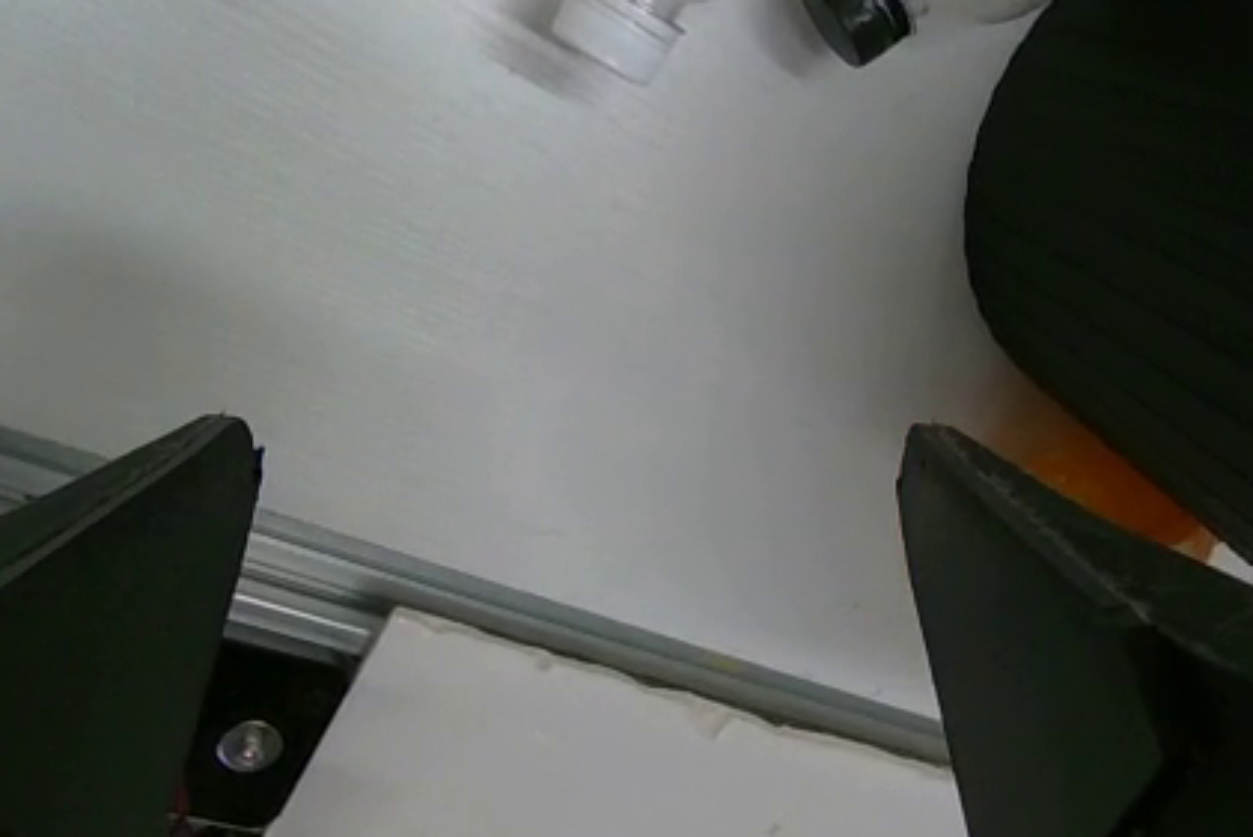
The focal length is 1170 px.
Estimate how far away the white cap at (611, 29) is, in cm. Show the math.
Physical size ~ 2.8 cm
Endpoints: (564, 3), (663, 58)
Size in the image = sqrt((663 - 564)**2 + (58 - 3)**2) = 113 px
Depth = focal length * physical size / size in the image = 1170 * 2.8 / 113 = 29.0 cm
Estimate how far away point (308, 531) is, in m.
0.367
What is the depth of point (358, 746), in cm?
39.6
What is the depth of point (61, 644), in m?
0.099
